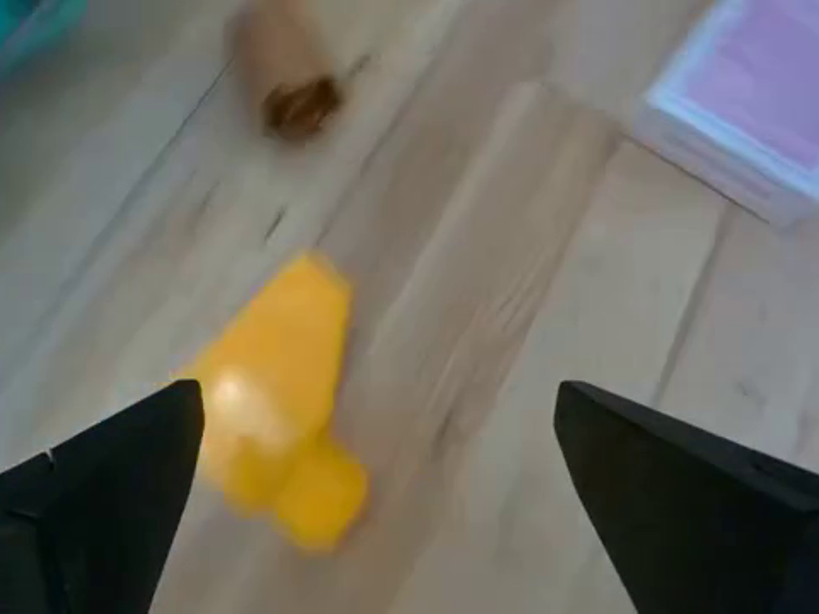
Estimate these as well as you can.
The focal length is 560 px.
Input: Is the small brick near (273, 401) less than 7.2 centimetres from where the fingers end?
Output: yes
